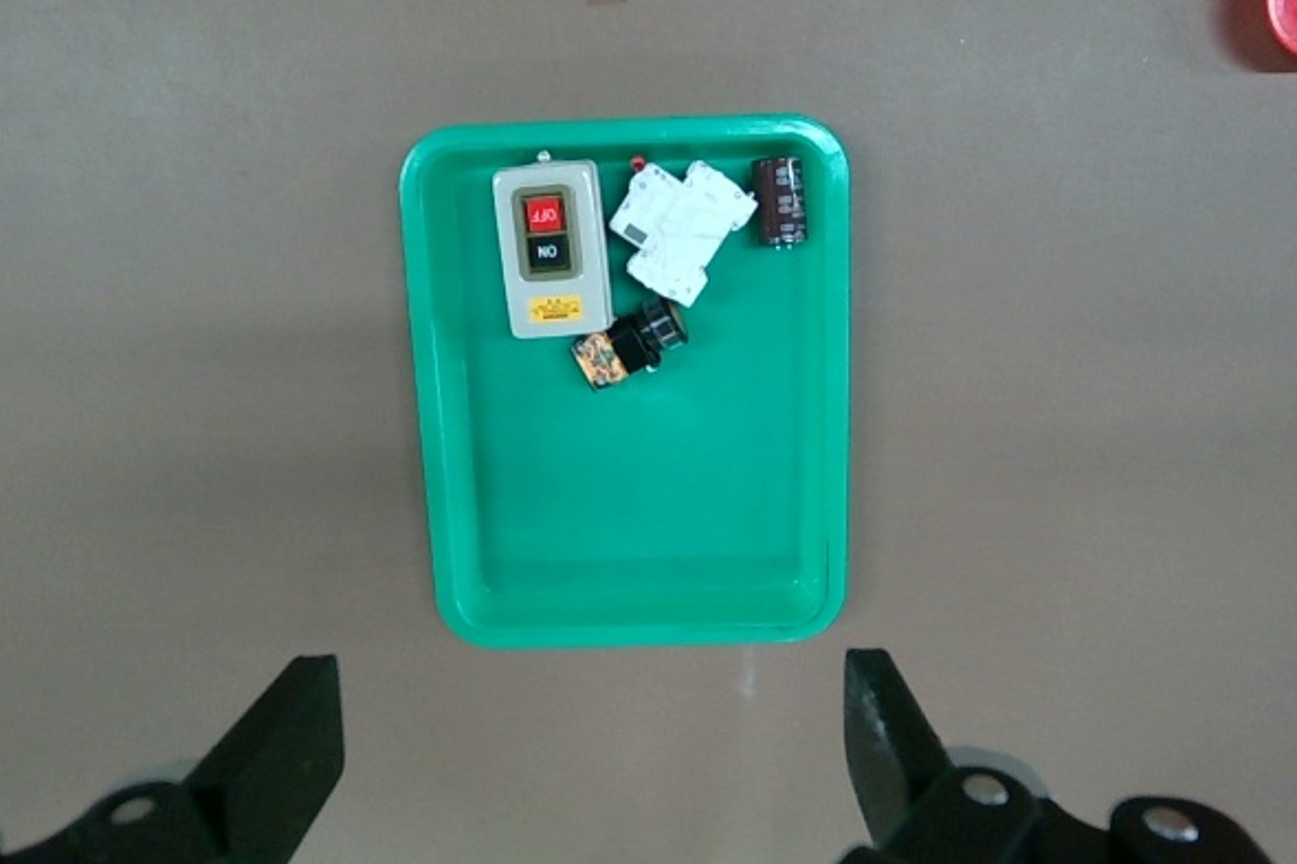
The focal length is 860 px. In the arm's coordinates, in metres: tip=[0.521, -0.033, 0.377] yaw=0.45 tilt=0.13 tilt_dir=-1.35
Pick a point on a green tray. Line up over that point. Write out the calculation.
Green tray: pixel (667, 506)
Where the gripper would land: (650, 324)
Error right in the image ~ 0.008 m
Error up in the image ~ -0.129 m
Image right, in the arm's axes = (cos(yaw), sin(yaw)) = (cos(0.45), sin(0.45)) = (0.900, 0.435)
Image up, in the arm's axes = (-sin(yaw), cos(yaw)) = (-0.435, 0.900)
Move = error right * image right + error up * image up = 0.008 * (0.900, 0.435) + (-0.129) * (-0.435, 0.900) = (0.063, -0.113) m
Goal = tip + move = (0.521, -0.033) + (0.063, -0.113) = (0.584, -0.146) m
Length of the move = sqrt(0.063**2 + (-0.113)**2) = 0.129 m
Already lined up (within 0.02 m)? 0.129 >= 0.02, so no
